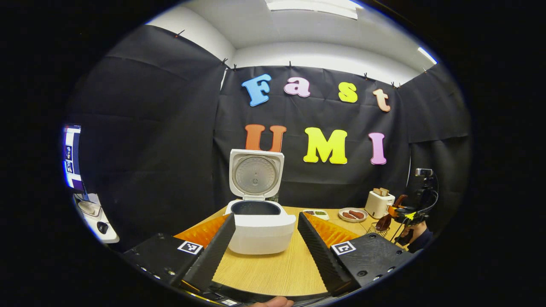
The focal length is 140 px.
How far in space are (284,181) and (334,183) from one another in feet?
1.21

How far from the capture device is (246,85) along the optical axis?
3.399ft

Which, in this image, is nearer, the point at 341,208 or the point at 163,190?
the point at 163,190

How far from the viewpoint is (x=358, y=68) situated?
3.206 feet

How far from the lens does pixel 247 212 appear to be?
0.51 m

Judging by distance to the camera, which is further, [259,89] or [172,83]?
[259,89]

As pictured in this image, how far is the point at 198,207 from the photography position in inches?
33.55

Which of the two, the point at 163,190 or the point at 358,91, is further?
the point at 358,91

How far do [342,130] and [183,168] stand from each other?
118.1cm

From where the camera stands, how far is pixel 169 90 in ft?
1.86

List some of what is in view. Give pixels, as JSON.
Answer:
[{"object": "chopstick holder", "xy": [377, 229]}, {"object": "table", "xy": [273, 268]}]

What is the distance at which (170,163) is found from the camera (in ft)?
2.21

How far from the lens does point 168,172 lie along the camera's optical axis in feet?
2.17

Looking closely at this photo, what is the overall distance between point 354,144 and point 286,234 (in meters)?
0.89

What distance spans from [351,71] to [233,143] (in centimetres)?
142.9

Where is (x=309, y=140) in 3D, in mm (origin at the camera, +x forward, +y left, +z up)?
(957, -269, 123)

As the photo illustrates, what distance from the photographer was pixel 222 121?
1006 mm

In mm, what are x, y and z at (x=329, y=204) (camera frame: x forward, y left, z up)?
(888, -431, -422)
